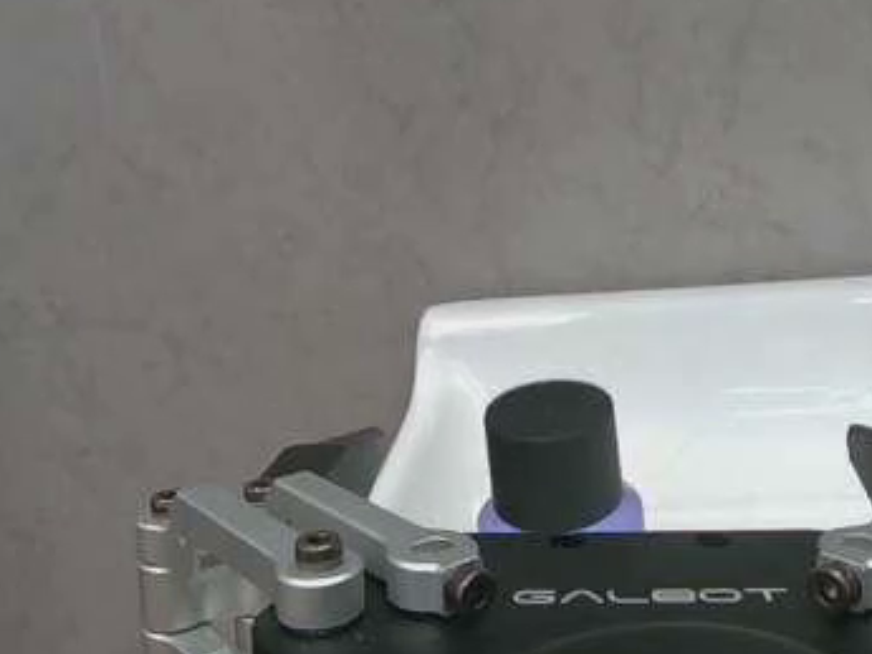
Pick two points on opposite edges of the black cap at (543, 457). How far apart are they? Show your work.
Physical size ≈ 3.2 cm
Endpoints: (489, 464), (614, 449)
Apparent size = √((614 - 489)² + (464 - 449)²) = 126 px
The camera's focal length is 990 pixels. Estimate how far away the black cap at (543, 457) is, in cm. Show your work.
Distance from the camera = focal length · physical size / apparent size = 990 · 3.2 / 126 = 25.1 cm
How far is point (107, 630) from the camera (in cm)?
57.5
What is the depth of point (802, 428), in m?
0.42
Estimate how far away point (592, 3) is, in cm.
44.0
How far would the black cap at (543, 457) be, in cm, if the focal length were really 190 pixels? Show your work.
Distance from the camera = focal length · physical size / apparent size = 190 · 3.2 / 126 = 4.8 cm
